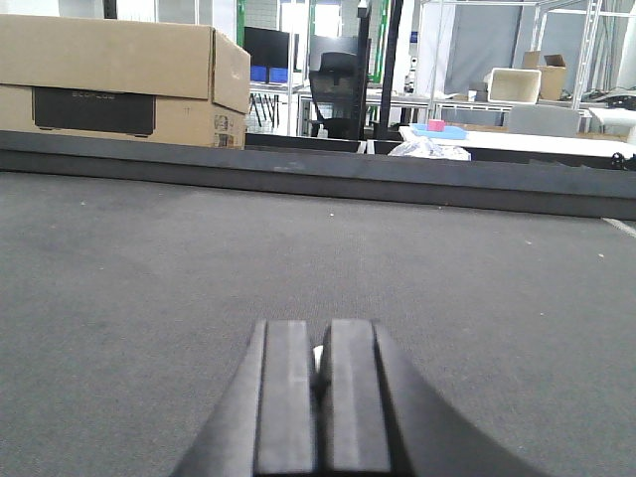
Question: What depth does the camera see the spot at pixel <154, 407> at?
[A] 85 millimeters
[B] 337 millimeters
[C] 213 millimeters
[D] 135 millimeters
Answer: B

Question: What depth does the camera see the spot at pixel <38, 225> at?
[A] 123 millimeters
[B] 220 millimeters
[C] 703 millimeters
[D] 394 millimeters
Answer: C

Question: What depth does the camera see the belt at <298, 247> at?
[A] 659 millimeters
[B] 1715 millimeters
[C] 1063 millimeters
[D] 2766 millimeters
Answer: A

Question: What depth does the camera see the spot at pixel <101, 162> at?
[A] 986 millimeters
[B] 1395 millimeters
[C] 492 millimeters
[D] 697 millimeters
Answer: A

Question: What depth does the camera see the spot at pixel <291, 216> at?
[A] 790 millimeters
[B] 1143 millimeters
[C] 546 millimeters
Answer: A

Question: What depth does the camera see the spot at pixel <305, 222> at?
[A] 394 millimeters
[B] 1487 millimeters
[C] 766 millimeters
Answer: C

